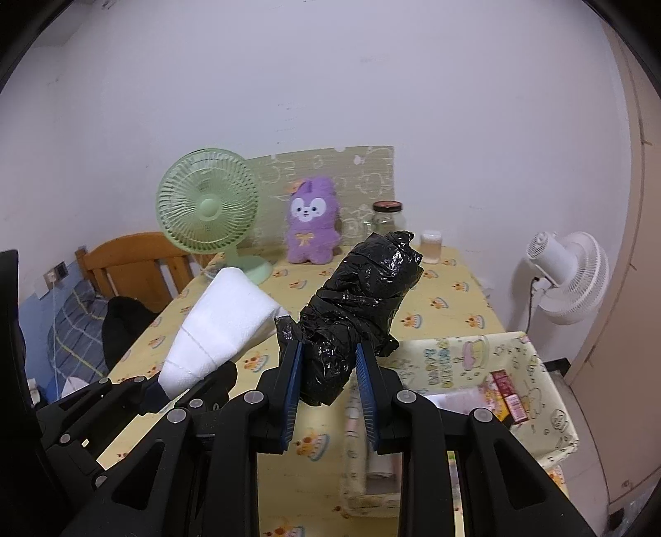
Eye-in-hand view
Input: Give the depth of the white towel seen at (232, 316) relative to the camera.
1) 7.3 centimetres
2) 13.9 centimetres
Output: 2
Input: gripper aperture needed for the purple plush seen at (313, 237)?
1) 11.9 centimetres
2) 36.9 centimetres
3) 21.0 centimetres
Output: 1
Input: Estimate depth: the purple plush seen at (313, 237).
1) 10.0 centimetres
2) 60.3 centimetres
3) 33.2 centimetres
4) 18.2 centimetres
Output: 2
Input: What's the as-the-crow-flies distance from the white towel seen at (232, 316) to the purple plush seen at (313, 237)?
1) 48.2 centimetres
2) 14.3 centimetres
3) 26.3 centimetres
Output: 1
